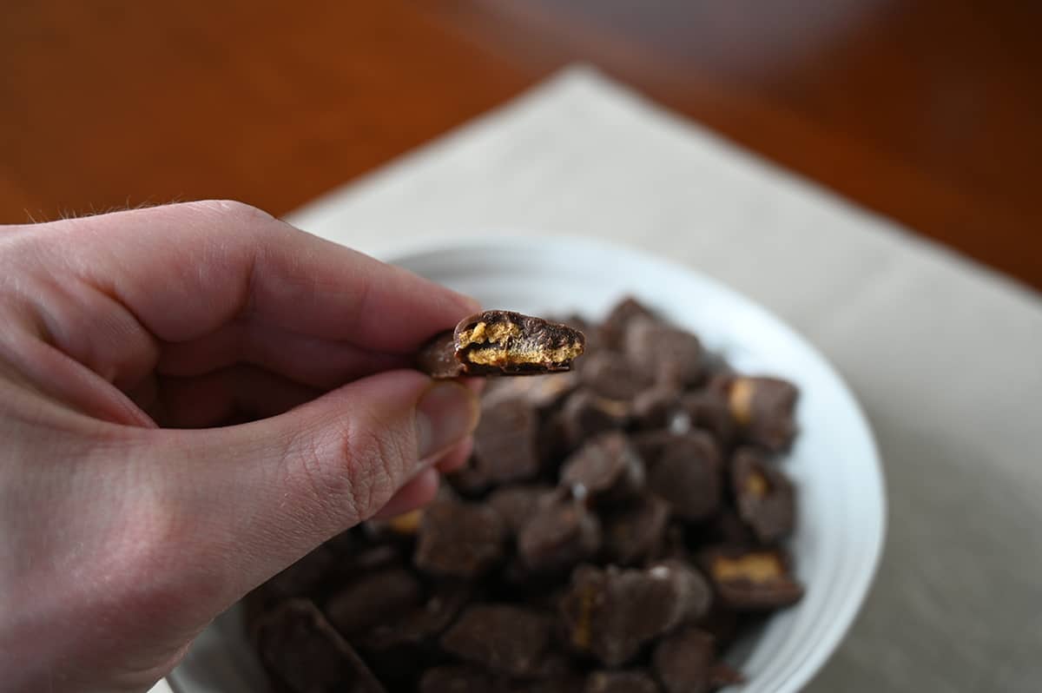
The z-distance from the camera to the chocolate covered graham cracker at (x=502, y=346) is 22.8 cm.
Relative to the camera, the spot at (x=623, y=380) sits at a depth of 34.1 cm.
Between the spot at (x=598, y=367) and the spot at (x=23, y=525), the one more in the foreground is the spot at (x=23, y=525).
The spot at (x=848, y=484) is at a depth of 30.2 cm.
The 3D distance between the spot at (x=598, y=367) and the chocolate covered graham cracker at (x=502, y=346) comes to 11.6 cm.
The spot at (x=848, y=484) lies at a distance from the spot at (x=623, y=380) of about 6.5 cm.
